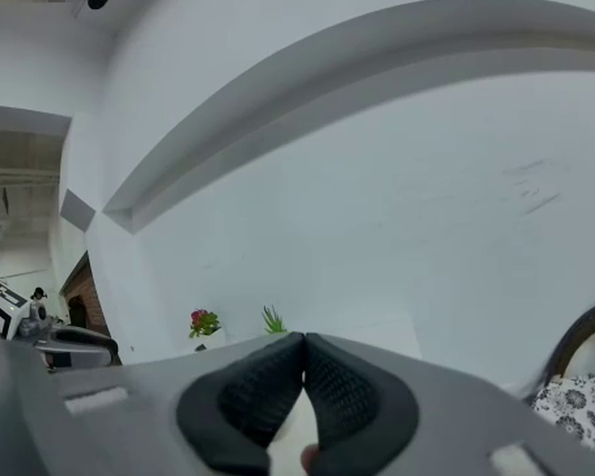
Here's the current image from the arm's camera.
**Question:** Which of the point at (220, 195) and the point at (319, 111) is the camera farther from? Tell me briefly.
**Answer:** the point at (220, 195)

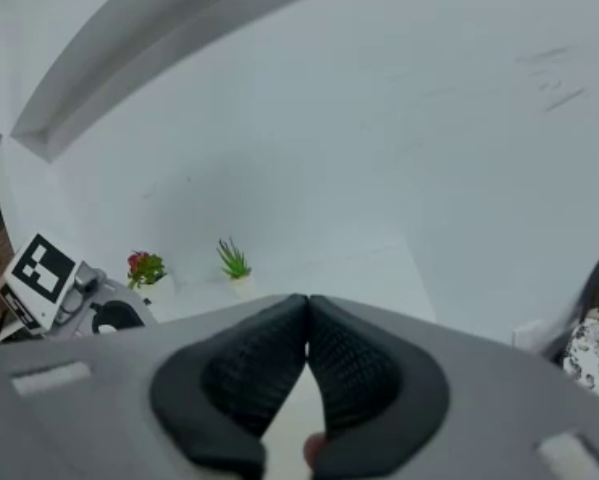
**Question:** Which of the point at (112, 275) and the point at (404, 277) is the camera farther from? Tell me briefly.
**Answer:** the point at (112, 275)

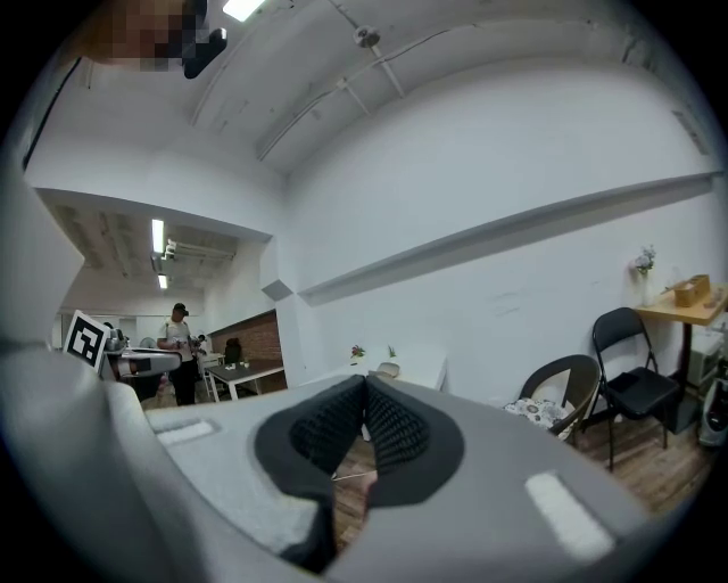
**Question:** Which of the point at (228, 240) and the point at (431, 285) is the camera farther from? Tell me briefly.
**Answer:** the point at (228, 240)

